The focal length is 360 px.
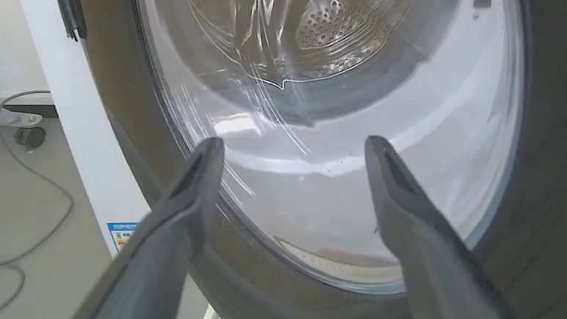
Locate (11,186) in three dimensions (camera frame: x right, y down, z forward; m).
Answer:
(-0.615, 0.062, 0.830)

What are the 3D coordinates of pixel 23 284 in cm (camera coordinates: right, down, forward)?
(-44.5, 21.5, 64.0)

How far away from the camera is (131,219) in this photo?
0.554 m

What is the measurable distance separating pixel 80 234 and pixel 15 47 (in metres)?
0.544

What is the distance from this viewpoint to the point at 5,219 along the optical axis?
0.756 m

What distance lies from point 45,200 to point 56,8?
57.3cm

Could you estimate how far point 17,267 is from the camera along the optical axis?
26.25 inches

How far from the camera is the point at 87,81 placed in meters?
0.410

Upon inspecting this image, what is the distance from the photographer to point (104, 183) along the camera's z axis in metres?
0.509

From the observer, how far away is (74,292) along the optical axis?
24.84 inches

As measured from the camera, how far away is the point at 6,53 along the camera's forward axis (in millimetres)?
908

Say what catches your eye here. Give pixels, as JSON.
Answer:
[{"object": "door", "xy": [335, 41]}]

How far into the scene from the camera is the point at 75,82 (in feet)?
1.346

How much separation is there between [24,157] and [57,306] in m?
0.478

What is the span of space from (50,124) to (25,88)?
0.118 metres
